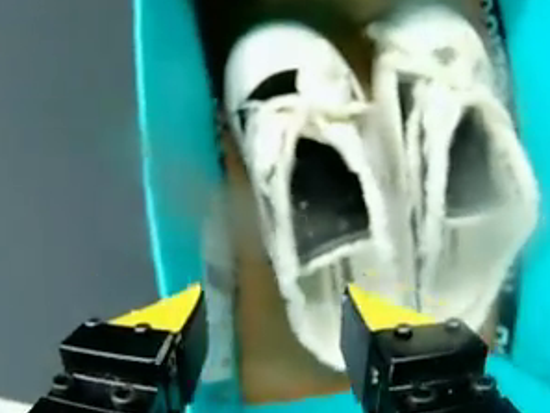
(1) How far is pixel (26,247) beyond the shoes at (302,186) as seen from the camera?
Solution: 0.073 m
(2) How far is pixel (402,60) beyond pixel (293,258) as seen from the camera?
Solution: 0.035 m
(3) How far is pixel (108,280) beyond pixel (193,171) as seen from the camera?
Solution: 0.100 m
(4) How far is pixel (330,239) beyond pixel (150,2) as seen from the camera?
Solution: 0.078 m
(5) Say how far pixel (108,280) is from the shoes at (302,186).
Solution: 0.196 m
